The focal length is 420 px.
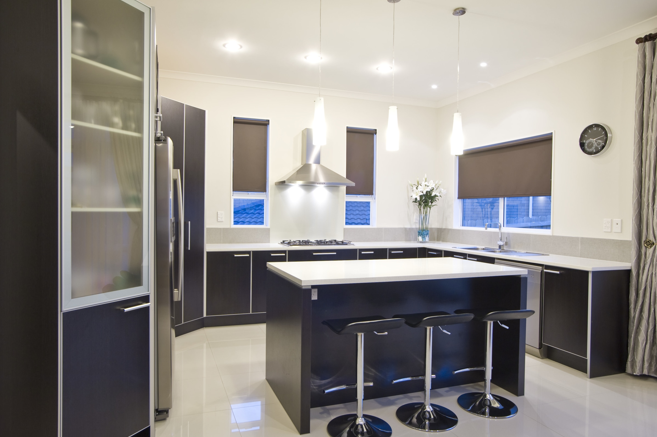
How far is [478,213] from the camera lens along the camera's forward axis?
5602 mm

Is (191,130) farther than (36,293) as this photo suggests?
Yes

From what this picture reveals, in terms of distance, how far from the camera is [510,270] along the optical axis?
2.96m

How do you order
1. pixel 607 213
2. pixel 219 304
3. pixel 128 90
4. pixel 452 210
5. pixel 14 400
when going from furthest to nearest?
pixel 452 210, pixel 219 304, pixel 607 213, pixel 128 90, pixel 14 400

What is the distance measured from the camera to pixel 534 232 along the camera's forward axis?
458cm

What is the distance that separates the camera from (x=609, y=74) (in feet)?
12.5

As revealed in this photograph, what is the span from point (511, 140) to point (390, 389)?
3336mm

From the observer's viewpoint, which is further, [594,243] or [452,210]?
[452,210]

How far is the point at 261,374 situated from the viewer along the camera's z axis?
3334mm

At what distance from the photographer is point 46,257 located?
179 centimetres

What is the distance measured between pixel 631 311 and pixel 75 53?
4.21 m

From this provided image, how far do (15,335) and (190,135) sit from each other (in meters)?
2.89

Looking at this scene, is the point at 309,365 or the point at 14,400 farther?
the point at 309,365

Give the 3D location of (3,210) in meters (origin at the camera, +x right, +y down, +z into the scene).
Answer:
(-1.38, -0.04, 1.75)

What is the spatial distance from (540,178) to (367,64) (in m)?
2.25

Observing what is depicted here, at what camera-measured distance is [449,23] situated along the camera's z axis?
358 cm

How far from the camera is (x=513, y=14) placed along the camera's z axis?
3.42 metres

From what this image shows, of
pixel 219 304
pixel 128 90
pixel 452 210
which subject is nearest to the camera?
pixel 128 90

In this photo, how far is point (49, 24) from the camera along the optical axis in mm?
1776

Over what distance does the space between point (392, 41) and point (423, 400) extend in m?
3.11

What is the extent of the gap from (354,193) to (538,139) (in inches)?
91.5

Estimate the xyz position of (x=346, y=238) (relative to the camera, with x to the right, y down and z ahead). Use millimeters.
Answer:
(249, 277, 5716)

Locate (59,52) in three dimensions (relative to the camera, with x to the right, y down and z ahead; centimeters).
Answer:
(-117, -72, 179)
